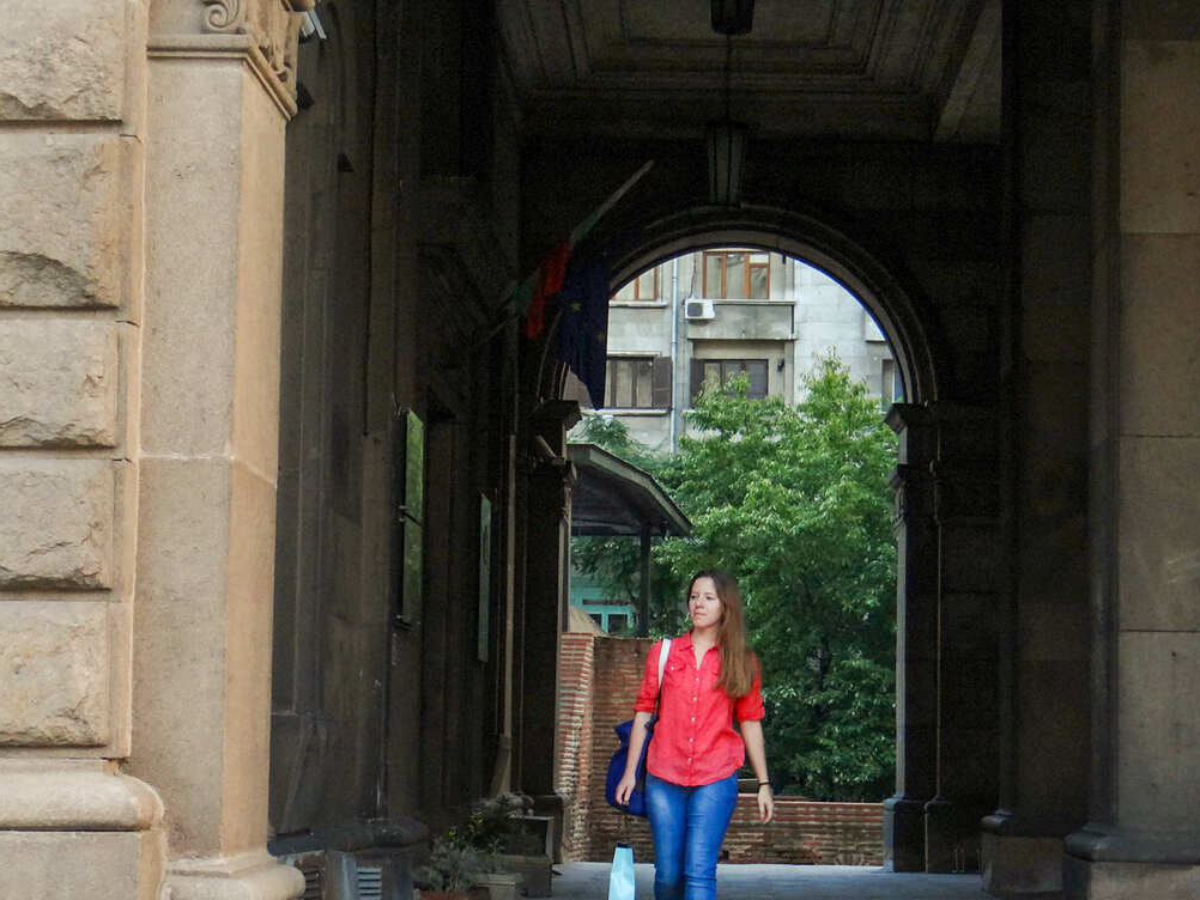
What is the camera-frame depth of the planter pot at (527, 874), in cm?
1476.6
